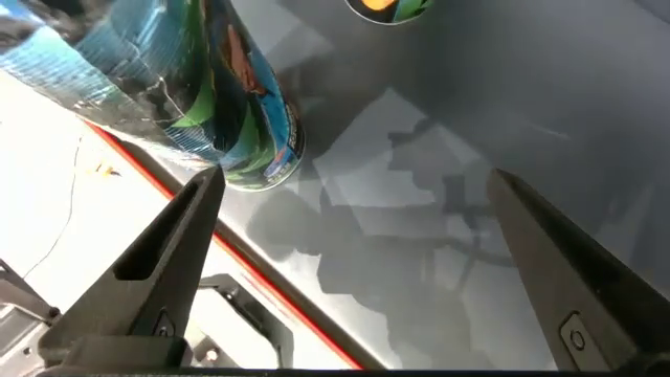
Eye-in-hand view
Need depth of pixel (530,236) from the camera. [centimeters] 10.0cm.
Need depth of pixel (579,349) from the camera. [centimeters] 7.9cm.
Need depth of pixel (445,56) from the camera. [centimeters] 25.6cm.
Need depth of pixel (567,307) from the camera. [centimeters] 8.3cm.
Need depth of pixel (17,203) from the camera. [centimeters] 114.4cm.
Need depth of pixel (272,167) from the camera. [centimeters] 19.4cm.
